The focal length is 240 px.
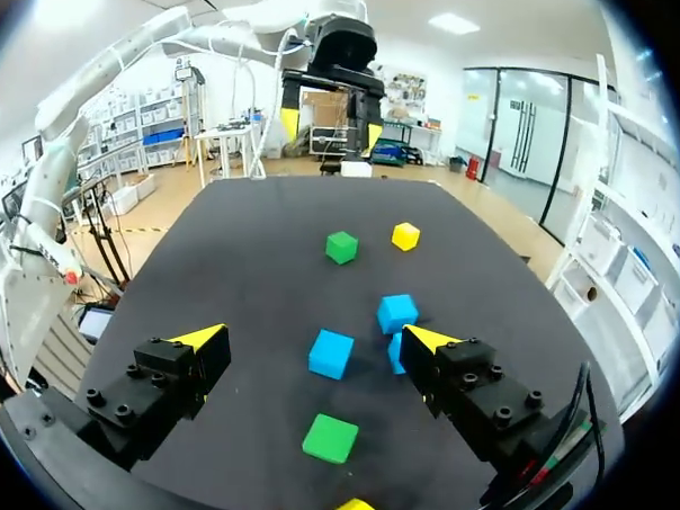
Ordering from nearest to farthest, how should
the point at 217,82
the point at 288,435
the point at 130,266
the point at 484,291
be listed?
the point at 288,435, the point at 484,291, the point at 130,266, the point at 217,82

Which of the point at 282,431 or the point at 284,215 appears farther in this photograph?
the point at 284,215

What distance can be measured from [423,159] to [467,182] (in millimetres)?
1043

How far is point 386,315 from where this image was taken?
232mm

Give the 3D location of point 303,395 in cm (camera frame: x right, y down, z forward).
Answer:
(-2.9, 12.0, 17.4)

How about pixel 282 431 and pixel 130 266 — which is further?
pixel 130 266

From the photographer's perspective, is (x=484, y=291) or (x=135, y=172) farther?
(x=135, y=172)

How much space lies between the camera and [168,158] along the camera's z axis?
3.348m

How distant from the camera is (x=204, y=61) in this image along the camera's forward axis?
2.655 metres

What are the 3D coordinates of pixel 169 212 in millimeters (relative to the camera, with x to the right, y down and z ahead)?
(-1790, -439, 2014)

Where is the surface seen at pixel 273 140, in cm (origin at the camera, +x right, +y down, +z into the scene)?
(-113.4, -198.1, 364.9)

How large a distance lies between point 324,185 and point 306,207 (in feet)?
0.464

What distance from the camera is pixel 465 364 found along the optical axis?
2.45 inches

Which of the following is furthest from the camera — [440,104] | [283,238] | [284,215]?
[440,104]

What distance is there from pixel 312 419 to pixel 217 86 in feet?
15.548

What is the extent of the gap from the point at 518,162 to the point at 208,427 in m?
4.658

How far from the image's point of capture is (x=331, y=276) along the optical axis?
304mm

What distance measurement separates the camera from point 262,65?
117.09 inches

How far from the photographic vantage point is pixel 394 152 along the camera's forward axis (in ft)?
12.946

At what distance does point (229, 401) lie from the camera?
0.157 meters

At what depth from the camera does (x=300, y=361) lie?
20.2cm

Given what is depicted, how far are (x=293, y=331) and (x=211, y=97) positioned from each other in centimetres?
465.5

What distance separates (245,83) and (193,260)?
4.360 meters
